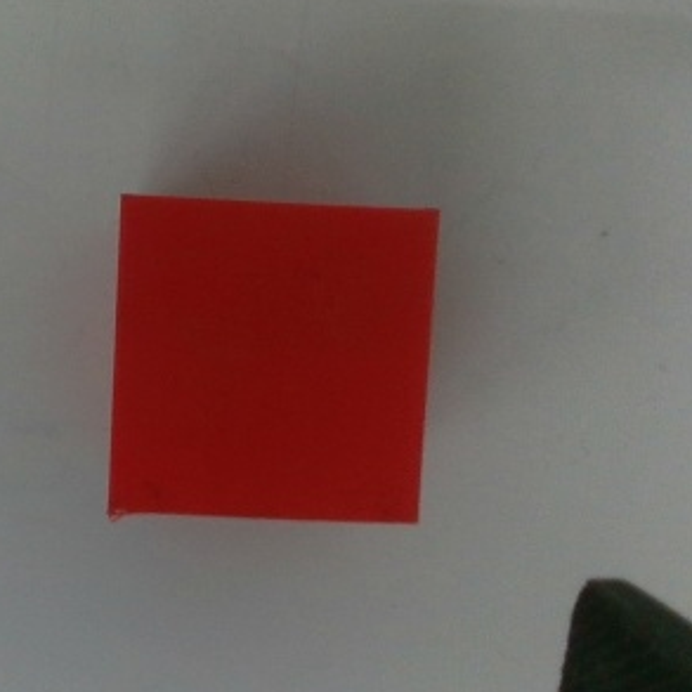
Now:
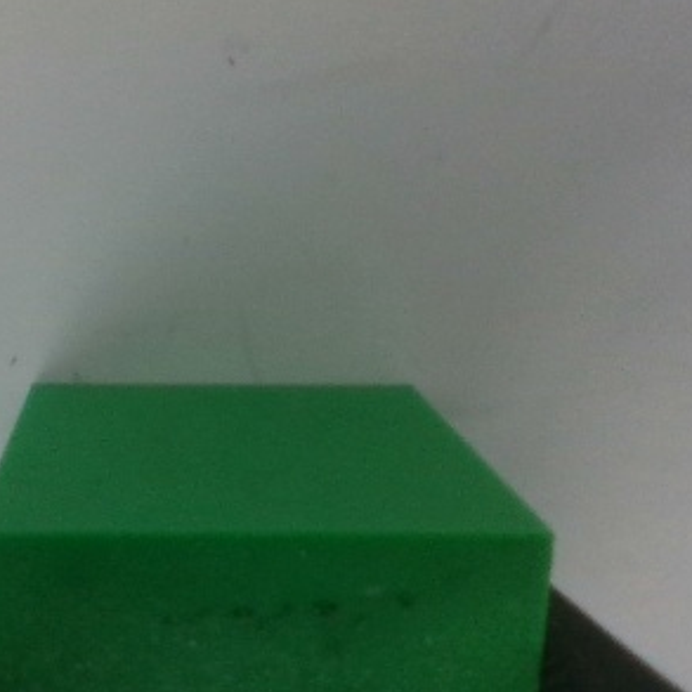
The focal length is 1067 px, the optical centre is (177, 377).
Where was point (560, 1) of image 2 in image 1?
out of view
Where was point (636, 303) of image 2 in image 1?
out of view
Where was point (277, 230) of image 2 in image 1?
out of view
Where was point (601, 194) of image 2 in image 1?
out of view
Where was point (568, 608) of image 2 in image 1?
on the gripper
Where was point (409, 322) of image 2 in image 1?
out of view
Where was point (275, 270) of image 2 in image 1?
out of view
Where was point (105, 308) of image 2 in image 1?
out of view
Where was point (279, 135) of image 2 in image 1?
out of view
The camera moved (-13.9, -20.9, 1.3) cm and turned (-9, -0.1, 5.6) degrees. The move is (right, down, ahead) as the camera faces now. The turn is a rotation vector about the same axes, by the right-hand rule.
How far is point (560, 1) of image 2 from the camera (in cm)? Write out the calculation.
Same point in image 1: out of view, so can't triangulate
Estimated depth ≈ 13.0 cm
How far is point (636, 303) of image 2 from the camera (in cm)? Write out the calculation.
Same point in image 1: out of view, so can't triangulate
Estimated depth ≈ 14.1 cm
